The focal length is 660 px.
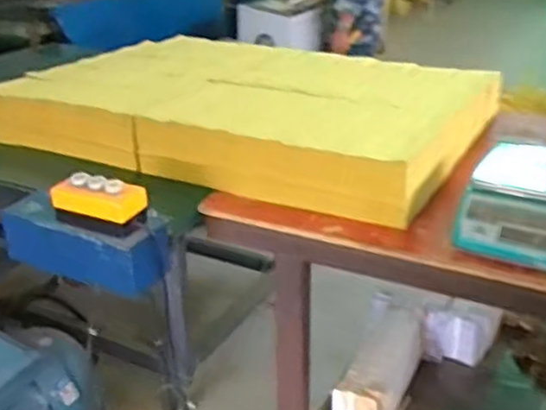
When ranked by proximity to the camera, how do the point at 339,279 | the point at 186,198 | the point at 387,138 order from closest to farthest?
the point at 387,138, the point at 186,198, the point at 339,279

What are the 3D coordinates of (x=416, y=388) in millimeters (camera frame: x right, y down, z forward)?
(358, 457, 1656)

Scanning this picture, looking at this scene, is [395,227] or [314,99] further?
[314,99]

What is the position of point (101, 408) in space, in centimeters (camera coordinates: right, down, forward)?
(-38.6, 45.9, 151.4)

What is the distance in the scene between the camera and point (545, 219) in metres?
1.013

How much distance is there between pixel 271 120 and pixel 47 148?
48.9cm

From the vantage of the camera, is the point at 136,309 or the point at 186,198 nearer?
the point at 186,198

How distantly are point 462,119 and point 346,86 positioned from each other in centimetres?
28.5

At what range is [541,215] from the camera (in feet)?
3.342

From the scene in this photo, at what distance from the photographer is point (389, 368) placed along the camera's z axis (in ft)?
4.919

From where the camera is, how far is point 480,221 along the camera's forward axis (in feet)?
3.421

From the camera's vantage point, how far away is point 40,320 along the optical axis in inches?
76.64

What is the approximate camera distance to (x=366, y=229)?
1151mm

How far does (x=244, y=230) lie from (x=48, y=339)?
0.617 meters

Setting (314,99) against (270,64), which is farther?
(270,64)

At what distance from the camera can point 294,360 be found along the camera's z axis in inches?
50.04

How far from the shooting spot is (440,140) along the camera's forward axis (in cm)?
129.9

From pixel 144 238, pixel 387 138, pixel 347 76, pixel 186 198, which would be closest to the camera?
pixel 144 238

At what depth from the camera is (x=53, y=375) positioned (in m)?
1.478

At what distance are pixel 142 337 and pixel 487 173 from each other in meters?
1.108

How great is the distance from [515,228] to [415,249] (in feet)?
0.533

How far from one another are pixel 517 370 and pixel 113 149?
108.6 centimetres

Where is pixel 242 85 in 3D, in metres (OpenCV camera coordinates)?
(-0.073, -0.288, 1.571)
